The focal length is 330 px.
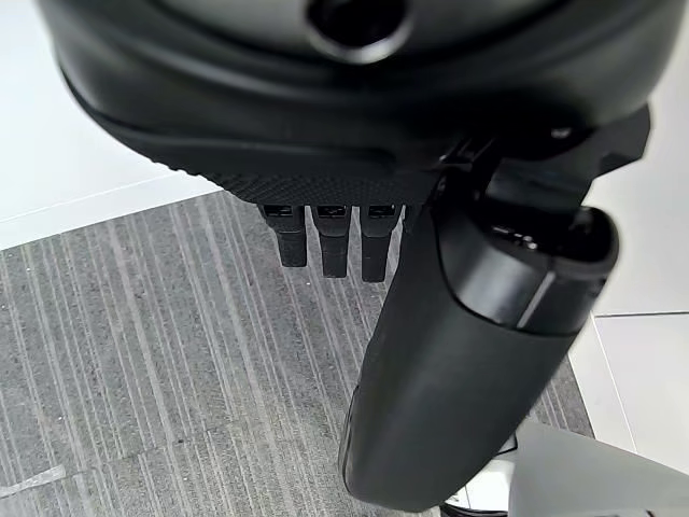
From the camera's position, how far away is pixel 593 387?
1.918ft

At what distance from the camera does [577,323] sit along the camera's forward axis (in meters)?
0.063

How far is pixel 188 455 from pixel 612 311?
724 millimetres

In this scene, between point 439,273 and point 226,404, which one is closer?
point 439,273

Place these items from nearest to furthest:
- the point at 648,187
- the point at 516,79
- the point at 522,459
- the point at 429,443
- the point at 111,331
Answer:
1. the point at 516,79
2. the point at 429,443
3. the point at 522,459
4. the point at 648,187
5. the point at 111,331

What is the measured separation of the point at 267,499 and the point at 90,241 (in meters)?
0.539

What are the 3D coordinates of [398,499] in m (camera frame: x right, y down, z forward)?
(0.012, 0.072, 0.103)

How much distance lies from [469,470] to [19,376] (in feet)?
2.502

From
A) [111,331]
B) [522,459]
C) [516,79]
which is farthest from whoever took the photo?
[111,331]

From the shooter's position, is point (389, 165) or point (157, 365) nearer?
point (389, 165)

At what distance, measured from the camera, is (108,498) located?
539 millimetres

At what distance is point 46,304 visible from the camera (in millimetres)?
558

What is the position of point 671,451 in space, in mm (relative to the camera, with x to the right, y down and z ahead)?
(451, 263, 465)

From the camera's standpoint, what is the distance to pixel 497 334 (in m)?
0.064

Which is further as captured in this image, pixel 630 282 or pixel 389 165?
pixel 630 282

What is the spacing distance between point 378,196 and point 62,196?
607 mm

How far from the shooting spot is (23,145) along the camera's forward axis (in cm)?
36.5

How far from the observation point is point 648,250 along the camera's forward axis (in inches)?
16.66

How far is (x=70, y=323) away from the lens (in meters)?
0.559

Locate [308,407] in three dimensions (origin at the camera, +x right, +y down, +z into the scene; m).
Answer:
(-0.091, 0.243, 0.580)

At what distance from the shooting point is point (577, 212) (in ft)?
0.205

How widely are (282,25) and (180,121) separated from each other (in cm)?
2.4

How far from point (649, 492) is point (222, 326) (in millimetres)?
565
